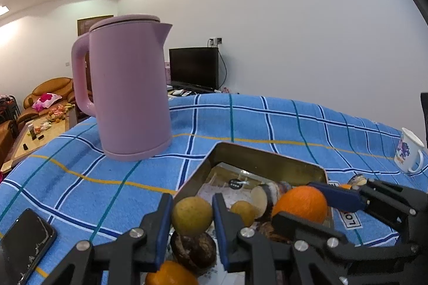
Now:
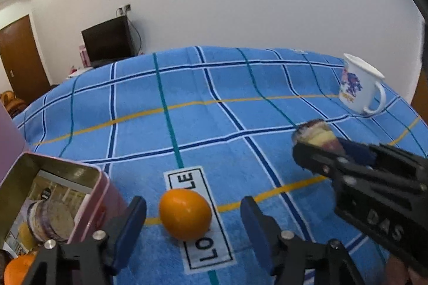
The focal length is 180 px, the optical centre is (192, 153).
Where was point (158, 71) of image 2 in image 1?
[297, 116]
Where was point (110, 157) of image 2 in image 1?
hidden
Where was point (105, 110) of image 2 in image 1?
[263, 130]
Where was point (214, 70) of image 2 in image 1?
[329, 126]
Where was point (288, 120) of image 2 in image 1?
[369, 168]
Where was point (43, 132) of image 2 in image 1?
[193, 127]
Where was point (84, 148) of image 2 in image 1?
hidden
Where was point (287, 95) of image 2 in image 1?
[366, 153]
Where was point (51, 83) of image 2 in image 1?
hidden
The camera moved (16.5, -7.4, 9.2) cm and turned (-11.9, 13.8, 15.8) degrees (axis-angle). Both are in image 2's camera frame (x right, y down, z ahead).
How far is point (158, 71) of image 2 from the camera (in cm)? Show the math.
Match in image 1: (297, 116)
Lens distortion: too large to triangulate
Depth ≈ 26.7 cm
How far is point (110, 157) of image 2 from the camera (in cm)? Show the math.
Match in image 1: hidden, so can't triangulate
Depth ≈ 19.2 cm
